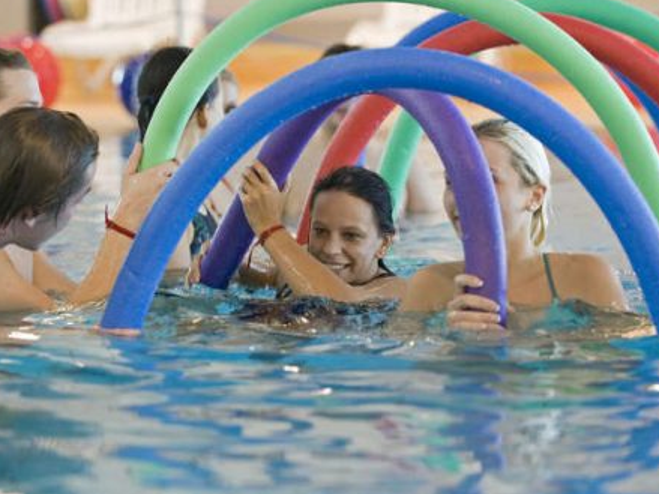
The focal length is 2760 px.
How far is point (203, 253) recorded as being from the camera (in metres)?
9.36

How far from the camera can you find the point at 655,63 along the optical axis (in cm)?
948

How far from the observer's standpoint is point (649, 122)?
2080 centimetres

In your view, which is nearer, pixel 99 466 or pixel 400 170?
pixel 99 466

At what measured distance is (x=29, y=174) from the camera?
6.77 m

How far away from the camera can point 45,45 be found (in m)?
23.3

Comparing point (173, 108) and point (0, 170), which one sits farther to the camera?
point (173, 108)

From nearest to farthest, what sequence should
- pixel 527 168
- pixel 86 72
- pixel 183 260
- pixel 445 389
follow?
pixel 445 389 → pixel 527 168 → pixel 183 260 → pixel 86 72

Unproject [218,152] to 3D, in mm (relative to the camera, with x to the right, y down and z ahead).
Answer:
(-288, -245, 7176)

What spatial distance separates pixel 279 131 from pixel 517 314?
155 cm

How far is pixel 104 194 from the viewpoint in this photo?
1503cm

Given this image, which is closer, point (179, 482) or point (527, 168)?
point (179, 482)

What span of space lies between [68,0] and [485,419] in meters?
20.8

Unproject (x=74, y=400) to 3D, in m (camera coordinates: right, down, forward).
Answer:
(-0.61, 0.37, 6.62)

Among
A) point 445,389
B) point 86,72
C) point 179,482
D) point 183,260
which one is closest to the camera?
point 179,482

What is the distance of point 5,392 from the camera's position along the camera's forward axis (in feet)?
22.1

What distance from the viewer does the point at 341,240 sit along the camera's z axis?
8.82 metres

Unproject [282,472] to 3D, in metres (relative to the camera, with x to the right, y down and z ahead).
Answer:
(-0.10, 0.46, 5.66)

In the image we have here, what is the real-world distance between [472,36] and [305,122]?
0.64 m

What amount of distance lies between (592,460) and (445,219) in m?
7.78

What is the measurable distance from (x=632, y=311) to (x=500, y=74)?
1348 millimetres

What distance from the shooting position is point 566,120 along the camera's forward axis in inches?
275

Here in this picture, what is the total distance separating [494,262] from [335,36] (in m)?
19.6
